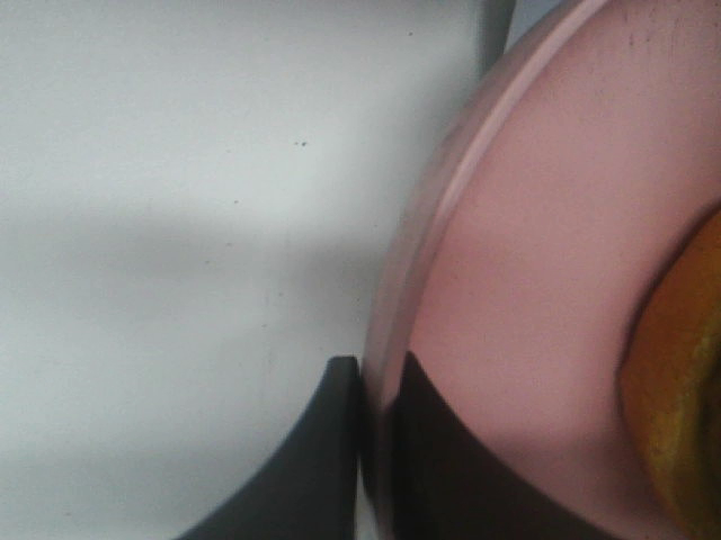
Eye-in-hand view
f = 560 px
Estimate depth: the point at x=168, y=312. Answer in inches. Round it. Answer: 6
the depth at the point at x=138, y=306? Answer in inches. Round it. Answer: 6
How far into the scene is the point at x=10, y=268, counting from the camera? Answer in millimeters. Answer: 142
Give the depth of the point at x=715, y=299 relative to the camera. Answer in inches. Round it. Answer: 6
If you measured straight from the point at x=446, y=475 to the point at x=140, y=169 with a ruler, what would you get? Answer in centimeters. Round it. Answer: 12
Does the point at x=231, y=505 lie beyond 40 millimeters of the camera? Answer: Yes.
